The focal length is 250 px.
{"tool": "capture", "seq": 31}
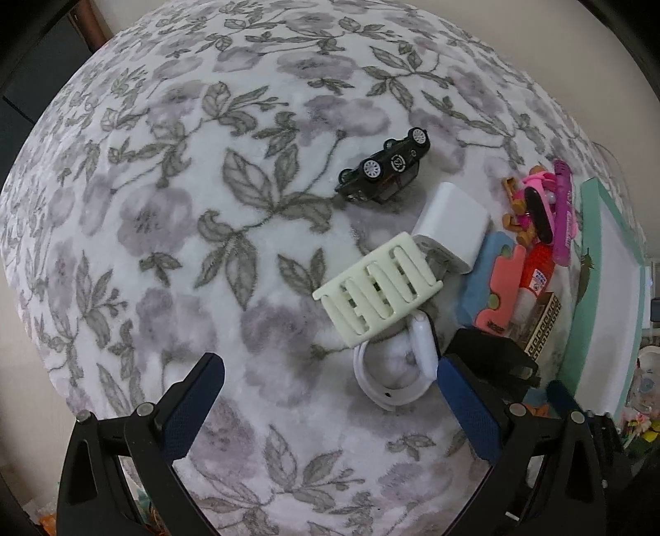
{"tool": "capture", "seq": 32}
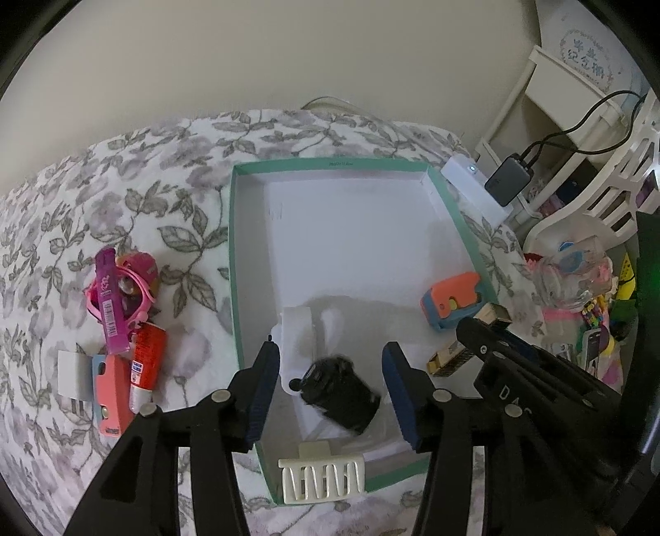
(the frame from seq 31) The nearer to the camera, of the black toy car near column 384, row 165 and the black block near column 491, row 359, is the black block.
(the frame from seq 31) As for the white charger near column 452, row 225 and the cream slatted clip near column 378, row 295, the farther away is the white charger.
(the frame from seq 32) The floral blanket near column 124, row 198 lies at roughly 222mm from the camera.
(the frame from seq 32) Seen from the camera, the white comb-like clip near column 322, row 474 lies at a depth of 116mm.
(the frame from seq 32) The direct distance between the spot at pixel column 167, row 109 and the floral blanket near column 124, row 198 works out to 205mm.
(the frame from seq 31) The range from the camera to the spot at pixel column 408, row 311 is 107mm.
